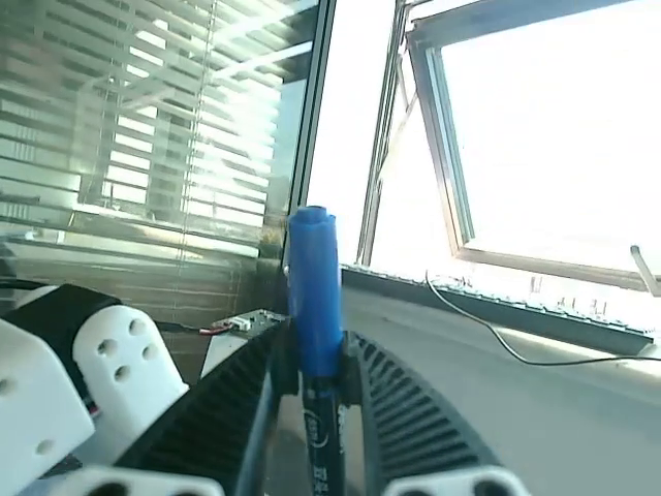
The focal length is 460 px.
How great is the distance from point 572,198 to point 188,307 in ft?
2.161

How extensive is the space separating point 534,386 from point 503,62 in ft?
1.916

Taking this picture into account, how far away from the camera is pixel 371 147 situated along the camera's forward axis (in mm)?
881

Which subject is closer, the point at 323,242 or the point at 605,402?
the point at 323,242

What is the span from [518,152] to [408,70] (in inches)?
10.24

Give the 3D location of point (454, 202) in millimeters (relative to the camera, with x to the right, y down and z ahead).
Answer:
(229, -95, 947)

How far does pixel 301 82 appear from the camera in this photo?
0.791m

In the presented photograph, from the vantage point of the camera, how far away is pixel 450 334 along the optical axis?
51.3 centimetres

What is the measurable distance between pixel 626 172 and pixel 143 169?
2.382ft

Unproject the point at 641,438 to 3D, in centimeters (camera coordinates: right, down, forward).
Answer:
(25.6, 16.2, 39.7)

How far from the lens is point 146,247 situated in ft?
2.220

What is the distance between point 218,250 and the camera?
0.744 metres

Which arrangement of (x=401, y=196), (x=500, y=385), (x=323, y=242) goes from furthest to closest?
(x=401, y=196)
(x=500, y=385)
(x=323, y=242)

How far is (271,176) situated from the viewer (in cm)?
78.6

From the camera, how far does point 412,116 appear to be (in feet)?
3.010

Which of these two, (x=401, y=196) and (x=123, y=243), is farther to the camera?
(x=401, y=196)

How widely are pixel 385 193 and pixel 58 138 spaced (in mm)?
545

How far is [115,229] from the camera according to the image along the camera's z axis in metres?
0.649

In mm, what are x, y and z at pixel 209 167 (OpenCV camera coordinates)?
(-206, -125, 721)

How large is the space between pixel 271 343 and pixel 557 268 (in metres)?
0.829

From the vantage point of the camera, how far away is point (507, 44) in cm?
80.0

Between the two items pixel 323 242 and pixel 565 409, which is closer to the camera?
pixel 323 242

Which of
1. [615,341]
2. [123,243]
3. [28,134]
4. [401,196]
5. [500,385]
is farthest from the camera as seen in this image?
[401,196]
